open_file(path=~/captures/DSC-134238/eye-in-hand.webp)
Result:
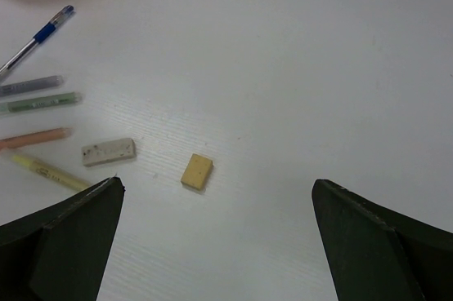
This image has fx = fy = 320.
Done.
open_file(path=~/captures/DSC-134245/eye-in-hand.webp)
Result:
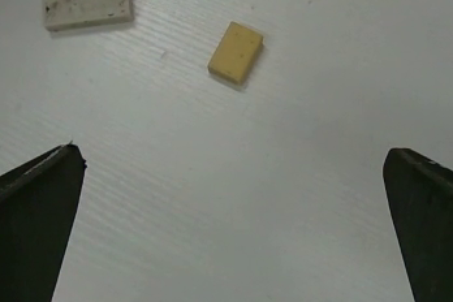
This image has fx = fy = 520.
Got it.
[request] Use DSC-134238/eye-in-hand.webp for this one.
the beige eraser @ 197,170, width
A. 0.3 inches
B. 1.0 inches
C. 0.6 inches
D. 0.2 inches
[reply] B. 1.0 inches
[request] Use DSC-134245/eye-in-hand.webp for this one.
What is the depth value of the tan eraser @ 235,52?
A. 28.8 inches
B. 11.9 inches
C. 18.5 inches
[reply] B. 11.9 inches
